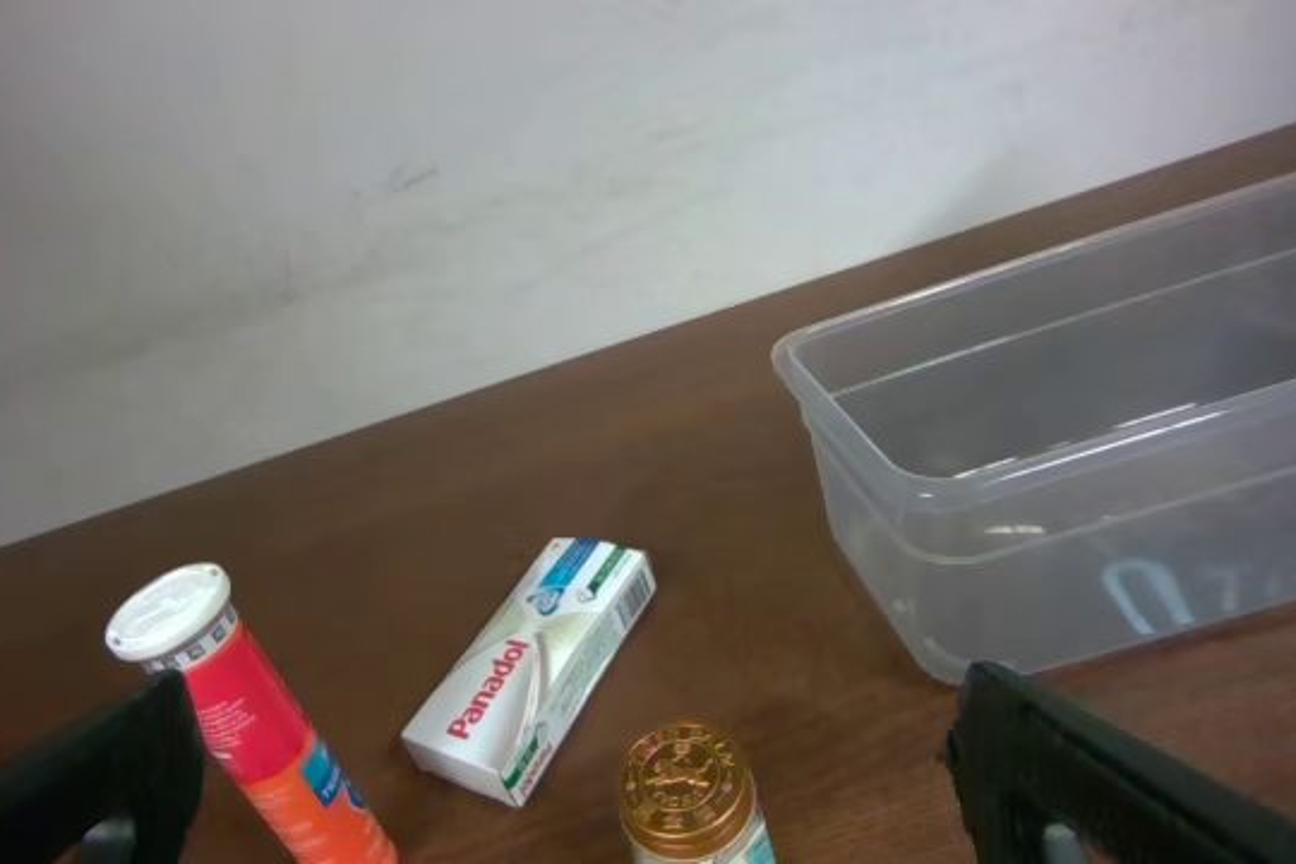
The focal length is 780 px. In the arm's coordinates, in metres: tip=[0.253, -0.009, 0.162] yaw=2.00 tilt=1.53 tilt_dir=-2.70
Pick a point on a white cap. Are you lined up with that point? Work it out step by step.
White cap: at (162, 620)
Where the gripper would land if it went straight down: below the image
Offset right in the image ≈ -0.121 m
Offset up in the image ≈ 0.083 m
Image right, in the arm's axes = (cos(yaw), sin(yaw)) = (cos(2.00), sin(2.00)) = (-0.416, 0.909)
Image up, in the arm's axes = (-sin(yaw), cos(yaw)) = (-0.909, -0.416)
Move = offset right × image right + offset up × image up = -0.121 × (-0.416, 0.909) + 0.083 × (-0.909, -0.416) = (-0.025, -0.145) m
New position = tip + move = (0.253, -0.009) + (-0.025, -0.145) = (0.228, -0.154) m
Length of the move = √((-0.025)² + (-0.145)²) = 0.147 m
Lined up (within 0.02 m)? 0.147 ≥ 0.02, so no
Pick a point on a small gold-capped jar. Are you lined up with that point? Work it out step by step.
Small gold-capped jar: at (690, 812)
Where the gripper would land if it went straight down: below the image
Offset right in the image ≈ -0.003 m
Offset up in the image ≈ 0.065 m
Image right, in the arm's axes = (cos(yaw), sin(yaw)) = (cos(2.00), sin(2.00)) = (-0.416, 0.909)
Image up, in the arm's axes = (-sin(yaw), cos(yaw)) = (-0.909, -0.416)
Move = offset right × image right + offset up × image up = -0.003 × (-0.416, 0.909) + 0.065 × (-0.909, -0.416) = (-0.058, -0.030) m
New position = tip + move = (0.253, -0.009) + (-0.058, -0.030) = (0.195, -0.039) m
Length of the move = √((-0.058)² + (-0.030)²) = 0.065 m
Lined up (within 0.02 m)? 0.065 ≥ 0.02, so no
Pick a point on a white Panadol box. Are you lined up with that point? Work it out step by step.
White Panadol box: at (488, 730)
Where the gripper would land if it went straight down: below the image
Offset right in the image ≈ -0.077 m
Offset up in the image ≈ 0.131 m
Image right, in the arm's axes = (cos(yaw), sin(yaw)) = (cos(2.00), sin(2.00)) = (-0.416, 0.909)
Image up, in the arm's axes = (-sin(yaw), cos(yaw)) = (-0.909, -0.416)
Move = offset right × image right + offset up × image up = -0.077 × (-0.416, 0.909) + 0.131 × (-0.909, -0.416) = (-0.087, -0.124) m
New position = tip + move = (0.253, -0.009) + (-0.087, -0.124) = (0.166, -0.133) m
Length of the move = √((-0.087)² + (-0.124)²) = 0.151 m
Lined up (within 0.02 m)? 0.151 ≥ 0.02, so no
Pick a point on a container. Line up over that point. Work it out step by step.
Container: at (1078, 409)
Where the gripper would land if it went straight down: below the image
Offset right in the image ≈ 0.195 m
Offset up in the image ≈ 0.251 m
Image right, in the arm's axes = (cos(yaw), sin(yaw)) = (cos(2.00), sin(2.00)) = (-0.416, 0.909)
Image up, in the arm's axes = (-sin(yaw), cos(yaw)) = (-0.909, -0.416)
Move = offset right × image right + offset up × image up = 0.195 × (-0.416, 0.909) + 0.251 × (-0.909, -0.416) = (-0.309, 0.073) m
New position = tip + move = (0.253, -0.009) + (-0.309, 0.073) = (-0.056, 0.064) m
Length of the move = √((-0.309)² + 0.073²) = 0.318 m
Already lined up (within 0.02 m)? 0.318 ≥ 0.02, so no
